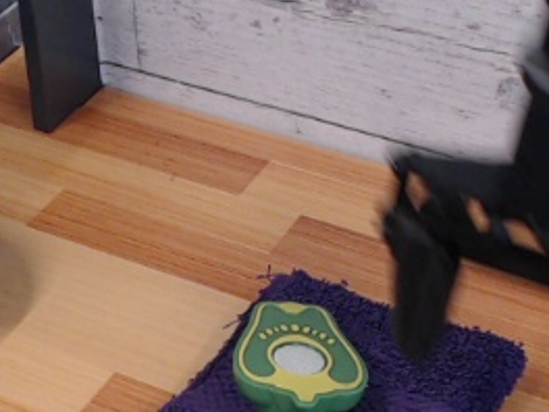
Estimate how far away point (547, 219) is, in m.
0.368
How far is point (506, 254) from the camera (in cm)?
38.8
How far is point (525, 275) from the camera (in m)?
0.389
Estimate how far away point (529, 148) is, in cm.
35.8
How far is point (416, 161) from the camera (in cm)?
39.0
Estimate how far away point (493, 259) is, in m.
0.391
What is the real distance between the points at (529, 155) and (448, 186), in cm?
3.0
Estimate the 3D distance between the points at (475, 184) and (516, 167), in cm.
2.1
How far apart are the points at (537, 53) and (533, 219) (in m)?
0.048
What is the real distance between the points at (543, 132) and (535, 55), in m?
0.021
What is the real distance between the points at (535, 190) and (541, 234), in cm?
1.3
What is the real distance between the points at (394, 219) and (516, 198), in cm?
4.6
